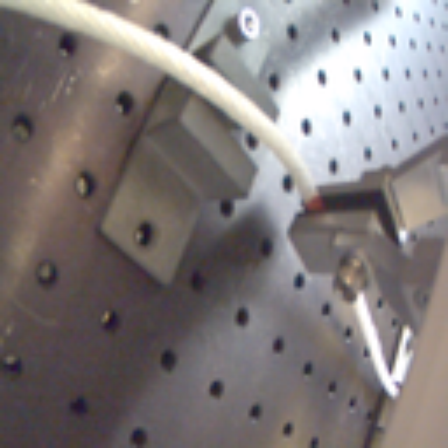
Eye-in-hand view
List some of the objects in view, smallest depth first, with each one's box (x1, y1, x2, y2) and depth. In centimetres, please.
- gray metal block: [147, 80, 256, 200]; 10.1 cm
- gray metal block: [102, 147, 200, 284]; 12.2 cm
- metal bolt: [228, 7, 262, 42]; 14.2 cm

